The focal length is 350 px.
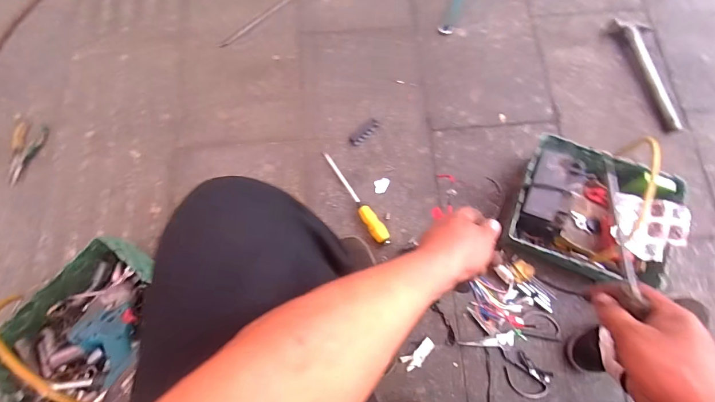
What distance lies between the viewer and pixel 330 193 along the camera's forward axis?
0.793m

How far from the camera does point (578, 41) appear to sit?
2.935 feet

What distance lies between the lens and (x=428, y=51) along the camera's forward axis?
35.22 inches

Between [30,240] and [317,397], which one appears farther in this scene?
[30,240]

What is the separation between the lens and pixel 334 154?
0.821 meters

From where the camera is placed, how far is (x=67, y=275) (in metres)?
0.672

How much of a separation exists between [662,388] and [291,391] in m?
0.304

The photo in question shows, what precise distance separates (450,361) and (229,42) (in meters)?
0.933

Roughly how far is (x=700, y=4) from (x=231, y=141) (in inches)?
49.93

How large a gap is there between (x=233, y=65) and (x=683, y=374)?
3.225ft

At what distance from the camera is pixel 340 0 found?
0.951 metres

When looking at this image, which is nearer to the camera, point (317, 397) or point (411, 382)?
point (317, 397)

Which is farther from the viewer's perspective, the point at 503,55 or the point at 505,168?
the point at 503,55

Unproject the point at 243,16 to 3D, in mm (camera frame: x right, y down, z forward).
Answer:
(-305, -496, 934)

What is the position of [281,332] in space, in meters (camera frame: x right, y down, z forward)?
(-0.050, 0.087, 0.228)

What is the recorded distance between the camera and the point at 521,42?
89.3cm

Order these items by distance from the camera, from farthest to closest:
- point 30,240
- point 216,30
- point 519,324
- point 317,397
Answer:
point 216,30, point 30,240, point 519,324, point 317,397

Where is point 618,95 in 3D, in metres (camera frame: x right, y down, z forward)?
(0.630, -0.254, 0.839)

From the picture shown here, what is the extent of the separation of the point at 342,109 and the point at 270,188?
580 mm

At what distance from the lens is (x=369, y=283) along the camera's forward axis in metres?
0.301

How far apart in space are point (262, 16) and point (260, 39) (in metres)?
0.073

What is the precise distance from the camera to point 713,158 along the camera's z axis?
80.5cm

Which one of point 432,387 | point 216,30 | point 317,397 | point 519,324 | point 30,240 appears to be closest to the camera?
point 317,397
